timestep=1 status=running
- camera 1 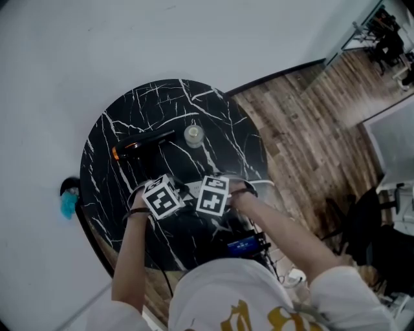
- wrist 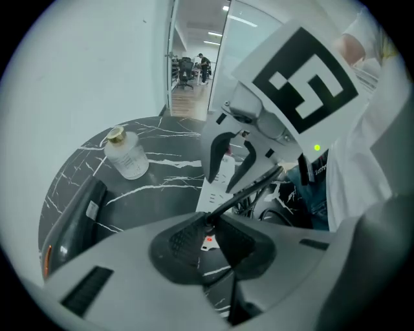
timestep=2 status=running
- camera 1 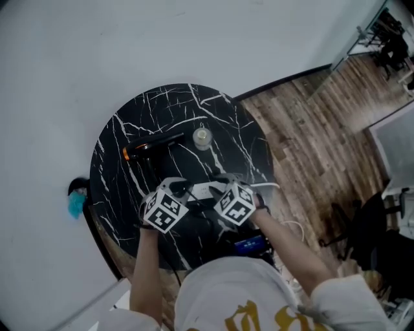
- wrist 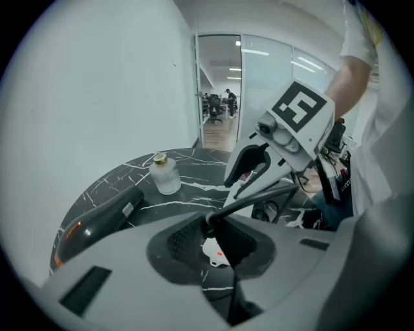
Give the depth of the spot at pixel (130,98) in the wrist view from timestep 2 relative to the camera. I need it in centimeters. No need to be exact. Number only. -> 43
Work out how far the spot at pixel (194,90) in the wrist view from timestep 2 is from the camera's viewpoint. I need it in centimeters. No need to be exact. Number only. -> 157
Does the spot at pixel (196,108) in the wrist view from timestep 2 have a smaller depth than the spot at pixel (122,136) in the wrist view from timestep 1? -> no
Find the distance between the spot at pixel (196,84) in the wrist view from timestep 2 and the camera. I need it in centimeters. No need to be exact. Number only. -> 151
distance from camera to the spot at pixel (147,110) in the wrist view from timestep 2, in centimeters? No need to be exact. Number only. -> 61
